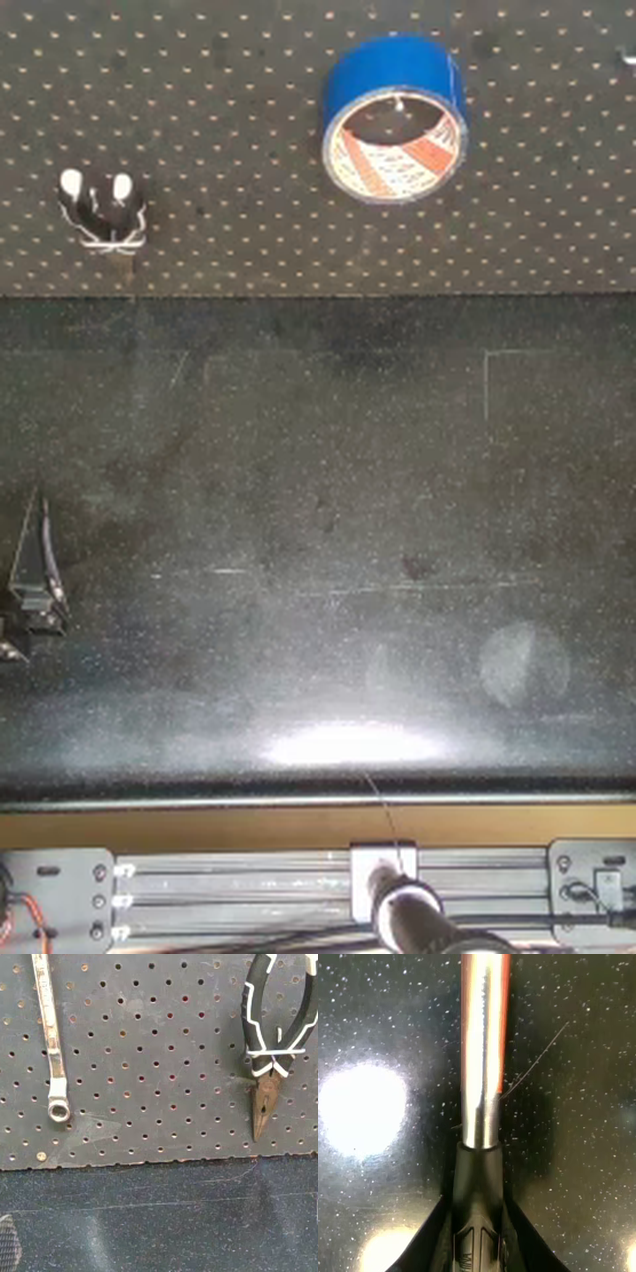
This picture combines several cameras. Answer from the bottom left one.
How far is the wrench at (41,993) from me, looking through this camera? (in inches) 11.2
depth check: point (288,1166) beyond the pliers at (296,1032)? Yes.
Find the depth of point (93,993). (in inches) 11.5
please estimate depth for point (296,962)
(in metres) 0.285
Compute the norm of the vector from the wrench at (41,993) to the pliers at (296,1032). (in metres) 0.193
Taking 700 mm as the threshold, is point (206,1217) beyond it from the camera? No.
